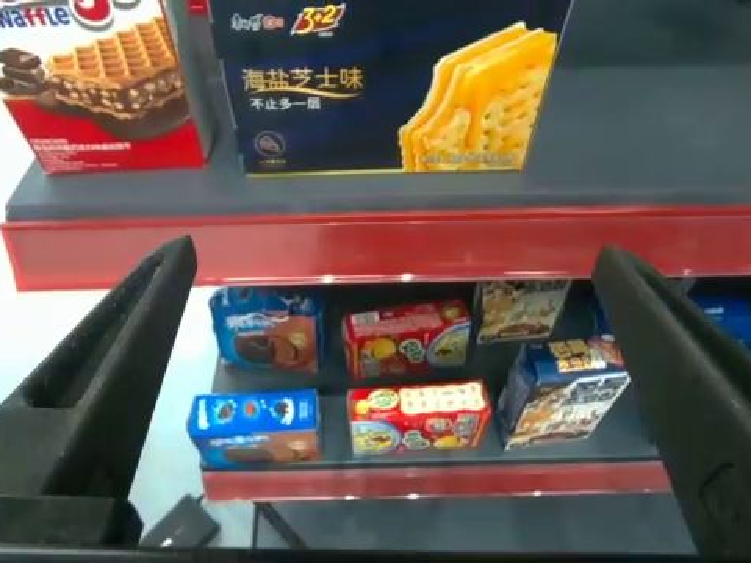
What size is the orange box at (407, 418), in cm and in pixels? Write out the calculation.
Actual size ~ 15.5 cm
Edge pixels: (351, 423), (488, 413)
Size in pixels = sqrt((488 - 351)**2 + (423 - 413)**2) = 137 px
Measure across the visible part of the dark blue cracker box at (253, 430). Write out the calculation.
Actual size ~ 8.7 cm
Edge pixels: (252, 392), (255, 464)
Size in pixels = sqrt((255 - 252)**2 + (464 - 392)**2) = 72 px
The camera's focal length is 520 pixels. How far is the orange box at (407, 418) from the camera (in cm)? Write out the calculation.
Distance from the camera = focal length * actual size / size in pixels = 520 * 15.5 / 137 = 58.8 cm
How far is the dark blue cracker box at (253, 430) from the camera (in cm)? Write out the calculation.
Distance from the camera = focal length * actual size / size in pixels = 520 * 8.7 / 72 = 62.8 cm
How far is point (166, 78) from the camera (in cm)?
26.4
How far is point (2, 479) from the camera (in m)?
0.064
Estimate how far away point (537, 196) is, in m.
0.289
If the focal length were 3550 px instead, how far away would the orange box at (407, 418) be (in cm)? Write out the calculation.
Distance from the camera = focal length * actual size / size in pixels = 3550 * 15.5 / 137 = 401.6 cm
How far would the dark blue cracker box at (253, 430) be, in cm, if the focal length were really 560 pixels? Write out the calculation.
Distance from the camera = focal length * actual size / size in pixels = 560 * 8.7 / 72 = 67.7 cm
